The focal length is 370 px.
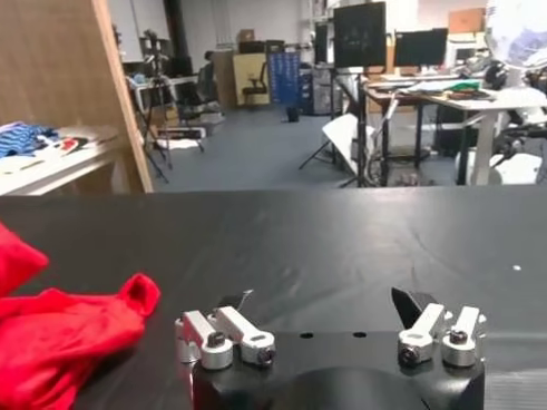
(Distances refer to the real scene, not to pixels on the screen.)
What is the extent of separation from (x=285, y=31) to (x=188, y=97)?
89.05 inches

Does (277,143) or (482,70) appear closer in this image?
(482,70)

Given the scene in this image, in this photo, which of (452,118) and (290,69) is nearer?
(452,118)

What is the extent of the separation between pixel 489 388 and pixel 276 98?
24.702 feet

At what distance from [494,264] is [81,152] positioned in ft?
3.608

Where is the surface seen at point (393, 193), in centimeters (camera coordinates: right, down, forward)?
(19.4, -1.9, 57.5)

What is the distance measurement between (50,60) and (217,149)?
314.2 centimetres

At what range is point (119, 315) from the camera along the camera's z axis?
0.996 ft

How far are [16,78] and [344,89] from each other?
2875 millimetres

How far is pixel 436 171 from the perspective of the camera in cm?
312.4

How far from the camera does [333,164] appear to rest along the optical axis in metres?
3.603

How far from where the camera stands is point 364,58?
79.75 inches

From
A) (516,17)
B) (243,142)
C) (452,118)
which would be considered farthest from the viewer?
(243,142)

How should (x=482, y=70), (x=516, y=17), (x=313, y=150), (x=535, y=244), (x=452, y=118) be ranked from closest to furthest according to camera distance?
(x=535, y=244) → (x=516, y=17) → (x=482, y=70) → (x=452, y=118) → (x=313, y=150)

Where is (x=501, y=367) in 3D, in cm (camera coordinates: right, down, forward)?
(16.9, 12.0, 25.4)

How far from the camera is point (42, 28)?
1.388 metres

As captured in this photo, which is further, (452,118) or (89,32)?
(452,118)

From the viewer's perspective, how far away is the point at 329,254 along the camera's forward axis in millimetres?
424

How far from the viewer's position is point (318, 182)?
317.4 cm

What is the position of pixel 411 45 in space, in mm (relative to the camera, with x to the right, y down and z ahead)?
(1410, -1629, 3631)

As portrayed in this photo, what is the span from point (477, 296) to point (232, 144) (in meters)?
4.561

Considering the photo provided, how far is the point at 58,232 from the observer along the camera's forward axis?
55.8 centimetres

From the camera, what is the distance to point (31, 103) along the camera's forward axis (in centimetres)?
147.5
